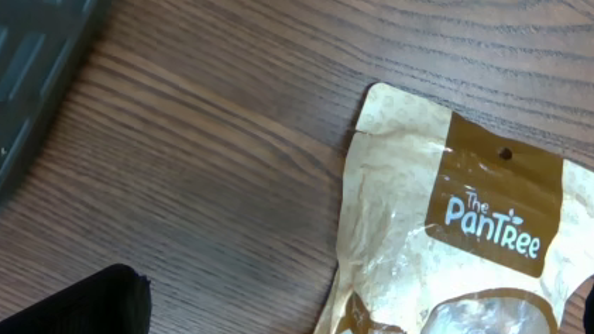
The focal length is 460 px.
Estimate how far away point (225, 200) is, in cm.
23.3
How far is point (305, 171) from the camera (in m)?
0.236
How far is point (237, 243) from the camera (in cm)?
23.6
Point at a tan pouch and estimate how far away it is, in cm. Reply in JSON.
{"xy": [477, 227], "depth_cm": 21.4}
